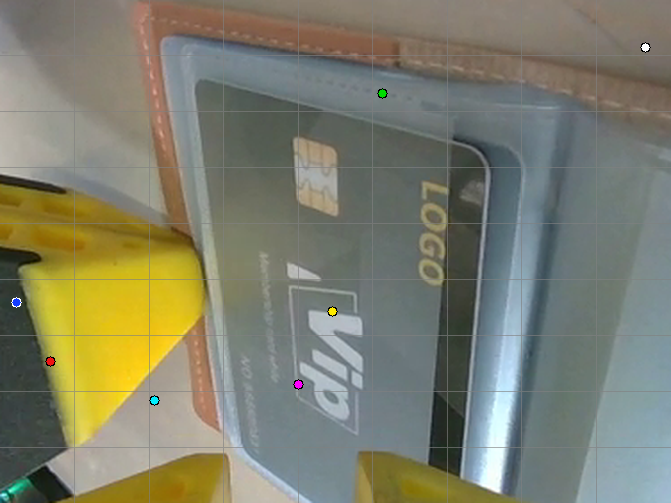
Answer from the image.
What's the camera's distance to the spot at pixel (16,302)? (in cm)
roughly 11.0 cm
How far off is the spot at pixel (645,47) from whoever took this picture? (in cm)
roughly 7.6 cm
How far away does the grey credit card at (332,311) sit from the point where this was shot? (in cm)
roughly 11.3 cm
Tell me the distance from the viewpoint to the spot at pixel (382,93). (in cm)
roughly 9.0 cm
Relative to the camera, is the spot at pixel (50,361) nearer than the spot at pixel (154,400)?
yes
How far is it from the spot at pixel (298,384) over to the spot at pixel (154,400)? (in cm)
roughly 9.5 cm
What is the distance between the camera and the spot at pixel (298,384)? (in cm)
roughly 12.9 cm
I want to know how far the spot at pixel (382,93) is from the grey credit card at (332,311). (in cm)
roughly 3.8 cm
